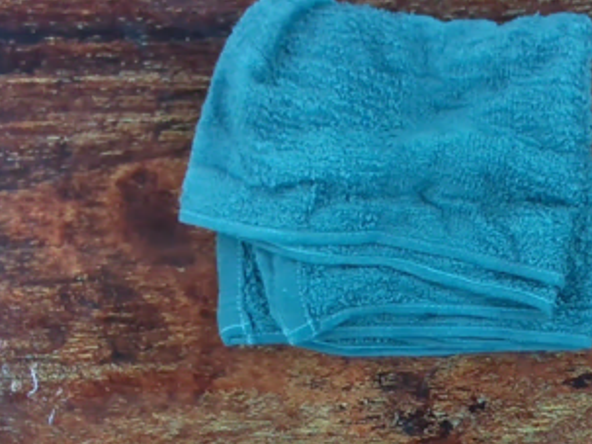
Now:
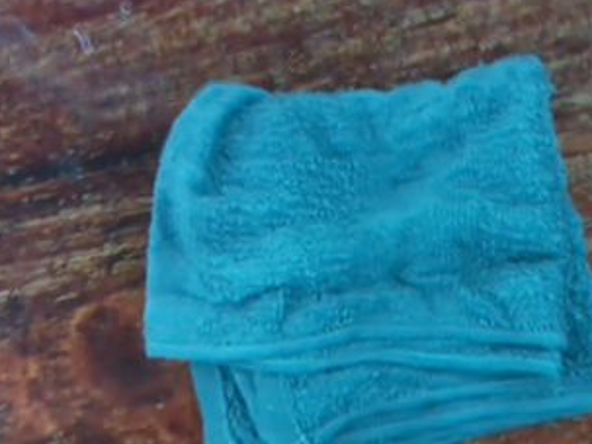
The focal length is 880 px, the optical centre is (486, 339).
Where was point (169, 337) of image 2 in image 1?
[202, 207]
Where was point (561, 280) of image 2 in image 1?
[570, 227]
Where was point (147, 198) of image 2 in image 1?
[204, 76]
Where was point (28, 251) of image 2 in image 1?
[83, 103]
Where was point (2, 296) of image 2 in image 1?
[52, 140]
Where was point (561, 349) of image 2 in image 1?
[558, 288]
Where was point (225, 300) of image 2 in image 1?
[261, 184]
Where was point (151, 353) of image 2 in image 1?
[183, 219]
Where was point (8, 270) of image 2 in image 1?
[62, 118]
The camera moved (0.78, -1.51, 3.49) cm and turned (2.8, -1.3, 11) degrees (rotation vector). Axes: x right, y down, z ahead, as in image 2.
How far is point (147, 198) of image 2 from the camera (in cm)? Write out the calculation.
Same point in image 1: (204, 76)
Lens distortion: small
With the camera's turn undone = (204, 76) rotated by (-2.8, 1.3, -11) degrees = (189, 179)
Disparity in x = 189 - 147 = 42 px
Pixels from centre = 189 - 486 = -297 px
Depth = (focal length * move right - pixels from centre * move ahead) / disparity = (880 * 0.78 - (-297) * 3.49) / 42 = (686.4 - (-1036.53)) / 42 = 1722.93 / 42 = 41.0 cm
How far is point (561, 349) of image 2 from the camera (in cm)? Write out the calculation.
Same point in image 1: (558, 288)
Lens distortion: small
With the camera's turn undone = (558, 288) rotated by (-2.8, 1.3, -11) degrees = (571, 316)
Disparity in y = 316 - 349 = -33 px
Pixels from centre = 316 - 339 = -23 px
Depth = (focal length * move down - pixels from centre * move ahead) / disparity = (880 * (-1.51) - (-23) * 3.49) / (-33) = (-1328.8 - (-80.27)) / (-33) = -1248.53 / (-33) = 37.8 cm
